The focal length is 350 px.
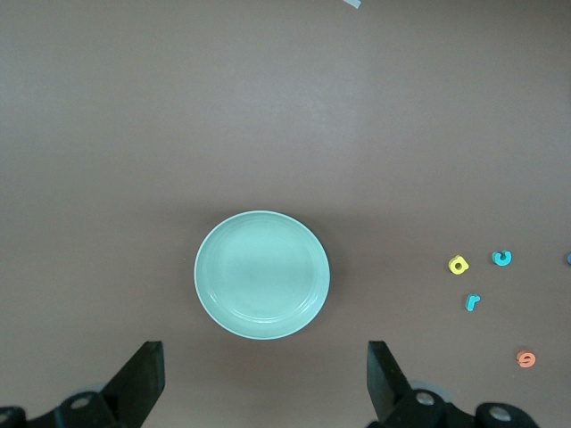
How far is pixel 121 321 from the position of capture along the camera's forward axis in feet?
1.793

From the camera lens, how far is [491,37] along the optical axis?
0.464 meters

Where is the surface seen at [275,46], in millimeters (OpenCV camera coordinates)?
(-18, -234, 470)

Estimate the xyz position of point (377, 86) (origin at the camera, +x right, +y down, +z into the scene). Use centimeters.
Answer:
(12.4, -18.3, 47.8)

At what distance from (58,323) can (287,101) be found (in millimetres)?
499

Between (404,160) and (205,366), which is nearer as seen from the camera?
(404,160)

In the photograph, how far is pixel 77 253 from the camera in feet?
1.728

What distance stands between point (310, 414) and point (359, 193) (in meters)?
0.376

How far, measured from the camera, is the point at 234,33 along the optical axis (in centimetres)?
46.7

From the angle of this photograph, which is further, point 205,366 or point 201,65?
point 205,366

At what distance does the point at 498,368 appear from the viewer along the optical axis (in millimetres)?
553

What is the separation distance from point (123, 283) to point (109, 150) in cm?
20.4

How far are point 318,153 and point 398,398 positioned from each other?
0.413 m

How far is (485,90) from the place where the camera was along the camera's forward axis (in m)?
0.477

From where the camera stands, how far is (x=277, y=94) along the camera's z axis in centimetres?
48.1

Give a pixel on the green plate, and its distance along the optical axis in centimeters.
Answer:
(262, 275), 52.6 centimeters

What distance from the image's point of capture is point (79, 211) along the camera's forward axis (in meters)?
0.515
